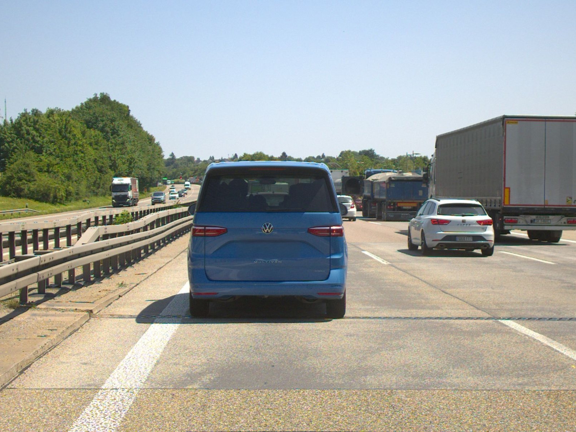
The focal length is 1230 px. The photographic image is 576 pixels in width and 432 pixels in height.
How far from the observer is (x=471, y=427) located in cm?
799

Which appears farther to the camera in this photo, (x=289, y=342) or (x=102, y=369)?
(x=289, y=342)

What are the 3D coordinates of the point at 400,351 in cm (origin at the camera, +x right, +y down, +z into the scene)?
(105, 125, 1153)

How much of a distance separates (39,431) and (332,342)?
15.8 feet

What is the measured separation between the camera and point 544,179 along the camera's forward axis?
37512 millimetres

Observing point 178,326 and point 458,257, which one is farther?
point 458,257

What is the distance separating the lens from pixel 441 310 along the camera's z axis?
15552mm

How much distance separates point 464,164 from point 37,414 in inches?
1550

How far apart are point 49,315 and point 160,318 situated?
1.28 metres

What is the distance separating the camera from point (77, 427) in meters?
7.88

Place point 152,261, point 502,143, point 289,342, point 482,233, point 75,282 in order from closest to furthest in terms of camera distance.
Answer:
1. point 289,342
2. point 75,282
3. point 152,261
4. point 482,233
5. point 502,143

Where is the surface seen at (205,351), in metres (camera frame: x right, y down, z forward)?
(-0.76, 1.24, 11.41)

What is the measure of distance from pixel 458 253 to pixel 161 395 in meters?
22.0

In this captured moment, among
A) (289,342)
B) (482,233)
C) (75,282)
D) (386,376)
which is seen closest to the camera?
(386,376)

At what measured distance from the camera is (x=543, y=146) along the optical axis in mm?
37502

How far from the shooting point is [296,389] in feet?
30.5

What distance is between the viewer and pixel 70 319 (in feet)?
44.6

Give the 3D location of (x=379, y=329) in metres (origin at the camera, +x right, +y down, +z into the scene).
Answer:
(0.98, 1.21, 13.21)

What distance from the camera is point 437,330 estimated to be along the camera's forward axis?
43.6ft

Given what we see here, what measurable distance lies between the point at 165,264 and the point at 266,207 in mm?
12422

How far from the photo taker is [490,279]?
21.2 meters

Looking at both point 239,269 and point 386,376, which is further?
point 239,269

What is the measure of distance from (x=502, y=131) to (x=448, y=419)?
32.3 metres
